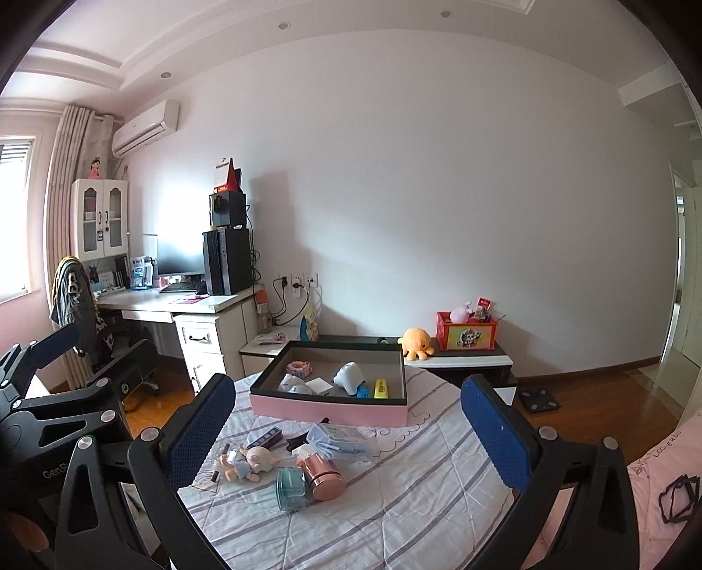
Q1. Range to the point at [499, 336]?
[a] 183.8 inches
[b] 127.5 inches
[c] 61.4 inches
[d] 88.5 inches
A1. [c] 61.4 inches

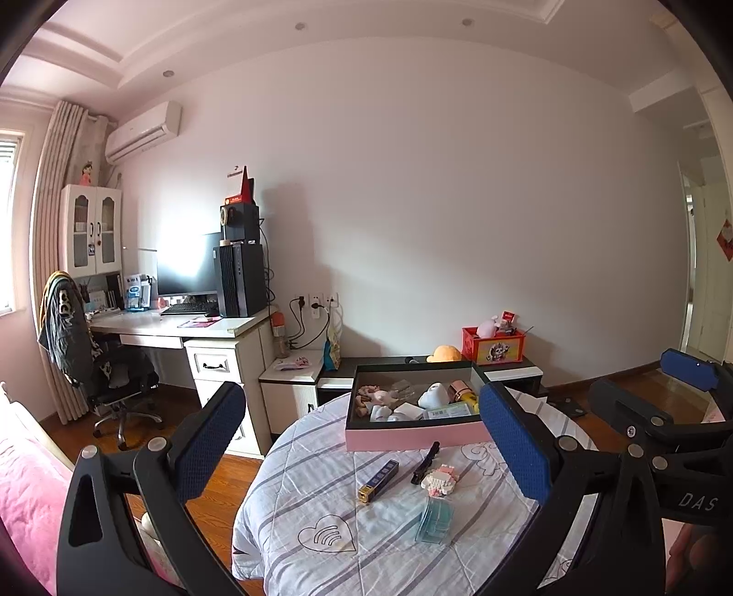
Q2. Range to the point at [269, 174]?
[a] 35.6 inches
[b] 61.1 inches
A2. [b] 61.1 inches

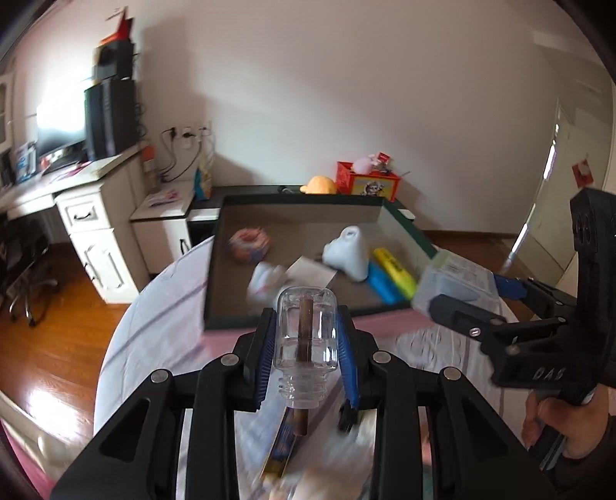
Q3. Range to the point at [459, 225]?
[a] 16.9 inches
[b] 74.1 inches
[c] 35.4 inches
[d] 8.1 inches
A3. [b] 74.1 inches

